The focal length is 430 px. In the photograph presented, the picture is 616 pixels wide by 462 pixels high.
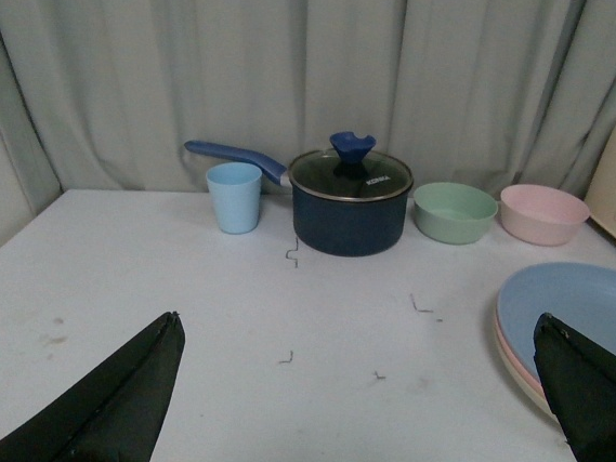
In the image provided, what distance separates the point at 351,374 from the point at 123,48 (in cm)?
50.7

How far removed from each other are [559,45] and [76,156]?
0.732 meters

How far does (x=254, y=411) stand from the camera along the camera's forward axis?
380 mm

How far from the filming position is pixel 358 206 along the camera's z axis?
535 mm

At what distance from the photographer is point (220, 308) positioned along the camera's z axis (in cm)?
49.4

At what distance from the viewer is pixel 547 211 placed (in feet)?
2.168

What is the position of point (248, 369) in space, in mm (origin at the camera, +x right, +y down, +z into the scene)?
(-57, 134, 419)

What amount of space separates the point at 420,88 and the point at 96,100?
468 millimetres

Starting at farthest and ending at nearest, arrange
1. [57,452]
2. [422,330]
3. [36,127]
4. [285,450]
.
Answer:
[36,127]
[422,330]
[285,450]
[57,452]

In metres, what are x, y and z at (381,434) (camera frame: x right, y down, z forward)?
(0.062, 0.171, 0.363)

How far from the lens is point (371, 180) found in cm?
56.4

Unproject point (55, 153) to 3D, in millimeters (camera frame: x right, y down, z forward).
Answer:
(-400, -124, 681)

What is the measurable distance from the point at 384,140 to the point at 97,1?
42.8cm

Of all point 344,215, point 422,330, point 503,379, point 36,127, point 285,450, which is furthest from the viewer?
point 36,127

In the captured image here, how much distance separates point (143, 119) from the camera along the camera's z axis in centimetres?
63.9

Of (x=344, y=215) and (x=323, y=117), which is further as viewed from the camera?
(x=323, y=117)

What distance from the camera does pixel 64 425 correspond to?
6.6 centimetres

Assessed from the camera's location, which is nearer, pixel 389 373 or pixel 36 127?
pixel 389 373

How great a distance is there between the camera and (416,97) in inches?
23.55

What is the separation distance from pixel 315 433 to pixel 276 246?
0.938 feet

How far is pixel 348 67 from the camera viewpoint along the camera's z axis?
58.2cm

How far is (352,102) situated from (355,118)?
0.083 ft

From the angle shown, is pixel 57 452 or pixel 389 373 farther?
pixel 389 373
